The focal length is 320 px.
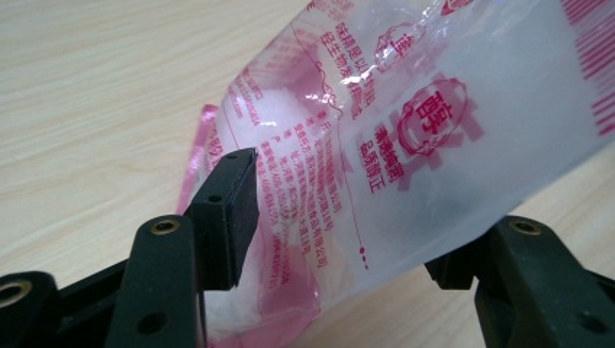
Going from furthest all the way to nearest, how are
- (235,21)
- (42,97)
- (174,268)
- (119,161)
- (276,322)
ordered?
1. (235,21)
2. (42,97)
3. (119,161)
4. (276,322)
5. (174,268)

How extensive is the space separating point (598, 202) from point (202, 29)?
328 mm

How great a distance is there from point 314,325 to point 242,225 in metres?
0.082

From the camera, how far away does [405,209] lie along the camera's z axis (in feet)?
0.251

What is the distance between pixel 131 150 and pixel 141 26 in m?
0.156

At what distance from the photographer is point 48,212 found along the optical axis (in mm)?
176

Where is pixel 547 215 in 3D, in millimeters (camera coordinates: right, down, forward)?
(139, 24, 181)

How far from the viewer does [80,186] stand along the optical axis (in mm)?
186

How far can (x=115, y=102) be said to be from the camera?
230 mm

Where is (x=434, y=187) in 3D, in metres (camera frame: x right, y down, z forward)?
(0.029, 0.003, 0.072)

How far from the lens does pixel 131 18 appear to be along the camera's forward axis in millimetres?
301

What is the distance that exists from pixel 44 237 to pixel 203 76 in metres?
0.151

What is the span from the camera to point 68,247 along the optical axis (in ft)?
0.537

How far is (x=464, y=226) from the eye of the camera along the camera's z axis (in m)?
0.069

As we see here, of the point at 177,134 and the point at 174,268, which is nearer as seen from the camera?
the point at 174,268

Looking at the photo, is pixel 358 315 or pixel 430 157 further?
pixel 358 315

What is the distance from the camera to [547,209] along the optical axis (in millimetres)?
183

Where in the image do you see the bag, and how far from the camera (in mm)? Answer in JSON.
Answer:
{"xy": [406, 145], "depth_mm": 77}
